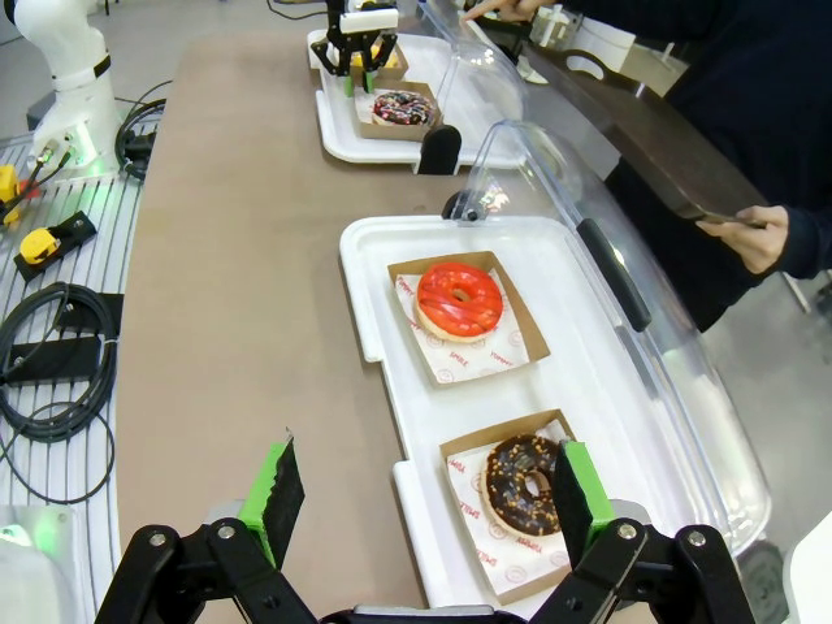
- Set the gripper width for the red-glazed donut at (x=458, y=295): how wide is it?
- 9.0 centimeters
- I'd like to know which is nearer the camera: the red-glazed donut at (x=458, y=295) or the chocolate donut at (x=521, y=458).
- The chocolate donut
